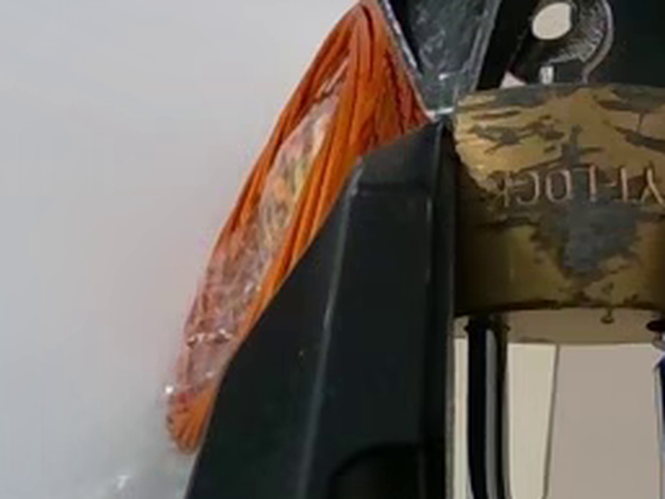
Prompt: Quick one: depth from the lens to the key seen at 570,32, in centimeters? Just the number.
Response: 11.0

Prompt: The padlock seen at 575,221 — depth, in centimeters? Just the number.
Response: 9.0

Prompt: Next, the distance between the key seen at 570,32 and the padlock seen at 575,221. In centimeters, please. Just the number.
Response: 3.0

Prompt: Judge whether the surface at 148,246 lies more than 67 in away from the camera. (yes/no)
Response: no

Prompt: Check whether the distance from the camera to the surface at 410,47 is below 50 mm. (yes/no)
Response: no

